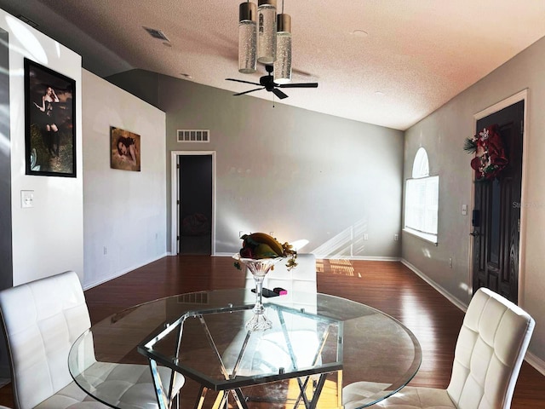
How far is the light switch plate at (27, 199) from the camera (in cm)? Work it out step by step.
Endpoints: (27, 190), (27, 208)
Physical span ~ 13.0 cm
Span in pixels = 208 - 190 = 18 px
Focal length ~ 380 px
Distance = focal length * physical span / span in pixels = 380 * 13.0 / 18 = 274.4 cm
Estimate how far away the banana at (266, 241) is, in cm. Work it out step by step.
Endpoints: (249, 233), (283, 252)
Physical span ~ 17.3 cm
Span in pixels = sqrt((283 - 249)**2 + (252 - 233)**2) = 39 px
Distance = focal length * physical span / span in pixels = 380 * 17.3 / 39 = 168.6 cm
